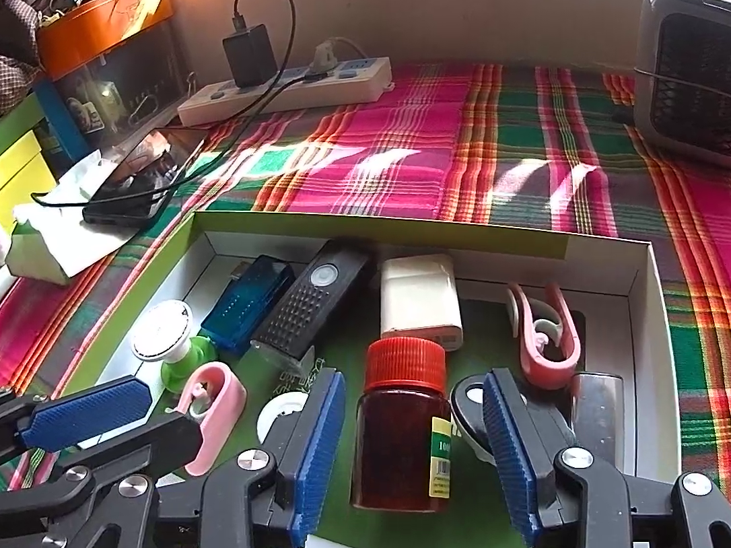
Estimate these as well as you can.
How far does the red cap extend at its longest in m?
about 0.026 m
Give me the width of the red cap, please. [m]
about 0.016 m
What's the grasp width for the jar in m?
about 0.030 m
